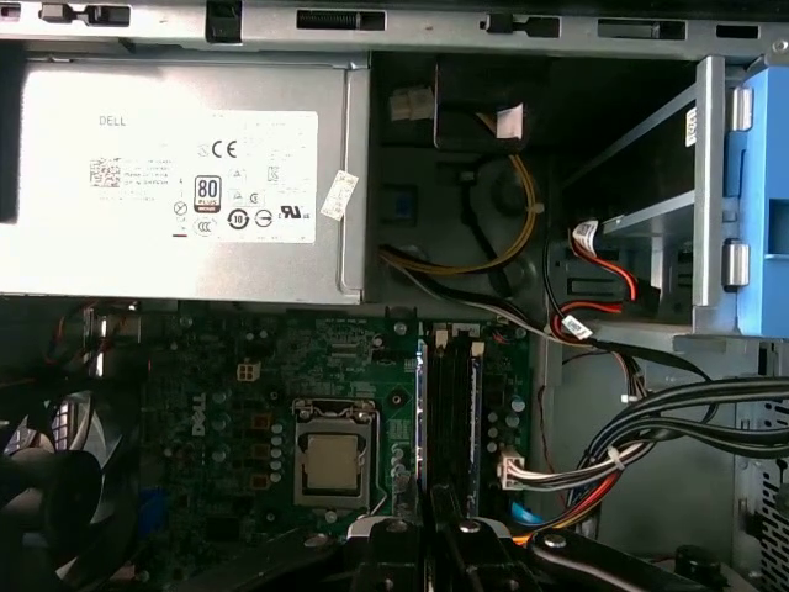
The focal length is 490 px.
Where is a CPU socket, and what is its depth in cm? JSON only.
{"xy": [335, 431], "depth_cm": 29.3}
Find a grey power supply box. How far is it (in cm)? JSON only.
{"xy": [176, 175], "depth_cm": 15.7}
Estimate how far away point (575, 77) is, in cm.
16.8
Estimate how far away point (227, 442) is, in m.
0.299
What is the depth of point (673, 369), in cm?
24.4
